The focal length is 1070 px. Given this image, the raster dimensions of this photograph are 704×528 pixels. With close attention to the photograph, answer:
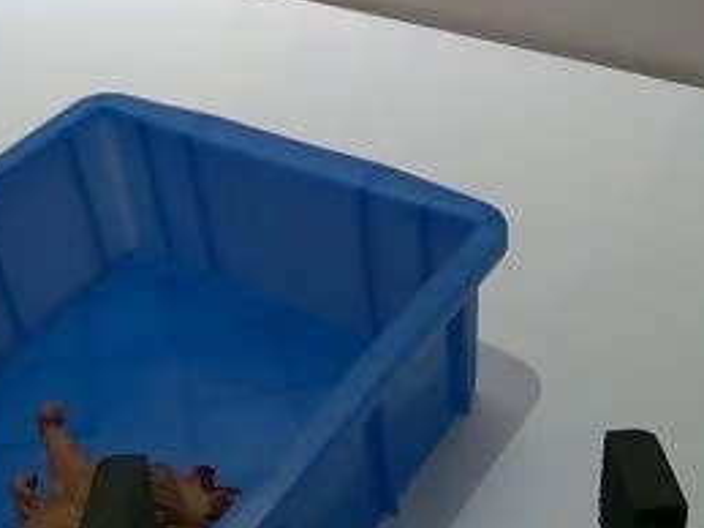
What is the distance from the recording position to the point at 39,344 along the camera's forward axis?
1.301 feet

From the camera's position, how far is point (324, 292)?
1.277 ft

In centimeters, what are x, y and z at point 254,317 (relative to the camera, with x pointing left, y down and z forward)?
(3.6, 1.9, 40.1)

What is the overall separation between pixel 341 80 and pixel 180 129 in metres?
0.170

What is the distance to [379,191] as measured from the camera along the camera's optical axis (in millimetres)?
345

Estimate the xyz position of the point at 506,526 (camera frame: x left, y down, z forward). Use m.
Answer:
(-0.047, 0.079, 0.328)

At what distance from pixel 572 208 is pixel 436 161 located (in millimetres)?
66

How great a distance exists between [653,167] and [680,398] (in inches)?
5.30

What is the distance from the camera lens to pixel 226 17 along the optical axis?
1.948 ft

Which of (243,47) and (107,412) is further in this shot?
(243,47)

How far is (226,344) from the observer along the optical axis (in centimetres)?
39.3

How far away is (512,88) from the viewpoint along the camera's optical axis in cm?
51.9

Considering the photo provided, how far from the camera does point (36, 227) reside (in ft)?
1.271

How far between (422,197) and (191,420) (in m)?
0.110

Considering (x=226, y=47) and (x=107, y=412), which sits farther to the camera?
(x=226, y=47)

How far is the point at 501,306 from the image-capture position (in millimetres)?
404

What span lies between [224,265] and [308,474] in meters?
0.163

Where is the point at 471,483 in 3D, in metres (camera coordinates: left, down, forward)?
(-0.038, 0.069, 0.341)

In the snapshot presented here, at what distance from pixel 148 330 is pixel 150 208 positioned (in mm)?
50

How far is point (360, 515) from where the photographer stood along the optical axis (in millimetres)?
314
